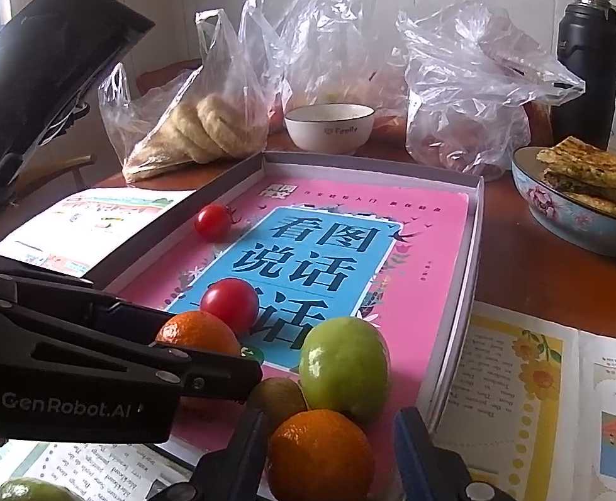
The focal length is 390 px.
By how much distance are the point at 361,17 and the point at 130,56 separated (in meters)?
1.04

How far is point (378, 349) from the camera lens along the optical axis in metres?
0.14

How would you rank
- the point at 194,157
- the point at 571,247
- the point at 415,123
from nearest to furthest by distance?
1. the point at 571,247
2. the point at 415,123
3. the point at 194,157

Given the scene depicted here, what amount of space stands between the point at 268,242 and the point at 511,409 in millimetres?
204

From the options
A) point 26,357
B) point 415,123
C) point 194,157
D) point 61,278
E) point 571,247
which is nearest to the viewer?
point 26,357

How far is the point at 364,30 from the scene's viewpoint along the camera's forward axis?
0.43 metres

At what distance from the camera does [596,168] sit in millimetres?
265

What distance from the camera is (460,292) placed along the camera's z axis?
0.22 metres

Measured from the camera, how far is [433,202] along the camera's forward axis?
32.7 cm

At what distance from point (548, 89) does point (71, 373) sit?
0.41 meters

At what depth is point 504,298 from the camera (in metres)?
0.23

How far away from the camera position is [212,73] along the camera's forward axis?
438 mm

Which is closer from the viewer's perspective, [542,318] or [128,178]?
[542,318]

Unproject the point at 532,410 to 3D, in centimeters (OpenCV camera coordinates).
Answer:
(11.2, 7.6, 15.8)

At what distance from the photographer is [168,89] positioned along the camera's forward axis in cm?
43.8

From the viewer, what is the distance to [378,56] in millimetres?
464

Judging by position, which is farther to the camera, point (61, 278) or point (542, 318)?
point (542, 318)

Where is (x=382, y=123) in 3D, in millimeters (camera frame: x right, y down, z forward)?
(99, -177, 505)

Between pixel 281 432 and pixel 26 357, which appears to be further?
pixel 281 432

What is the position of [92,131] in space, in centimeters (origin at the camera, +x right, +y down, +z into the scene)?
(-69.0, -41.1, 107.4)

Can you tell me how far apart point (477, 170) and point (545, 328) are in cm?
23.4

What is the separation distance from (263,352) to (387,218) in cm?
16.6

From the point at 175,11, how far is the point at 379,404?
5.129ft
